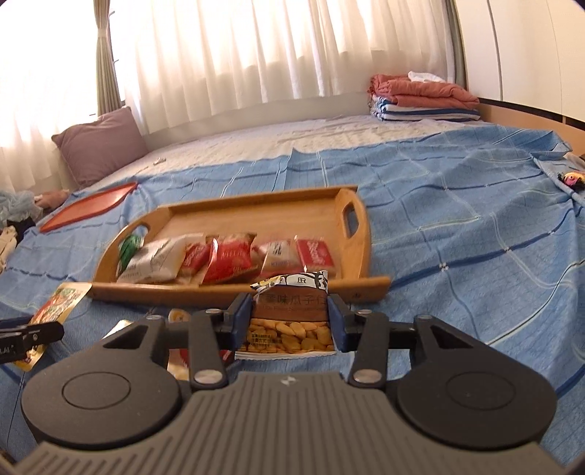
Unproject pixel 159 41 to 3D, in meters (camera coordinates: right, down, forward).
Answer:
(-0.860, -1.272, 1.313)

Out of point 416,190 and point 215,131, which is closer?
point 416,190

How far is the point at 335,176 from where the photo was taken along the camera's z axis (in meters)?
0.55

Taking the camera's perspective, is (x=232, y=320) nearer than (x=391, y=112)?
Yes

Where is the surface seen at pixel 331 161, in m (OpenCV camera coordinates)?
(0.101, -0.176, 0.646)

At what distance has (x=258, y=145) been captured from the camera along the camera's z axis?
41.16 inches

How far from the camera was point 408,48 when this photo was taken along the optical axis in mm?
1297

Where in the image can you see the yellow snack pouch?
(59,307)

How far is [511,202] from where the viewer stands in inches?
11.89

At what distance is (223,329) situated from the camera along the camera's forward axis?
0.09 metres

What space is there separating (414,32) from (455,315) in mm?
1794

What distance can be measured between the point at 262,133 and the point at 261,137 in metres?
0.13

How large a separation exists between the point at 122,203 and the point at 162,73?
4.258ft

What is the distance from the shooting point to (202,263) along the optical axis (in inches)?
12.76

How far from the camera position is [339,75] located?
1.40 metres

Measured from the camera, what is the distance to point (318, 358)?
0.19 meters

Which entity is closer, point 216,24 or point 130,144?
point 216,24

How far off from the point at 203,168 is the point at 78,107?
1.27 m
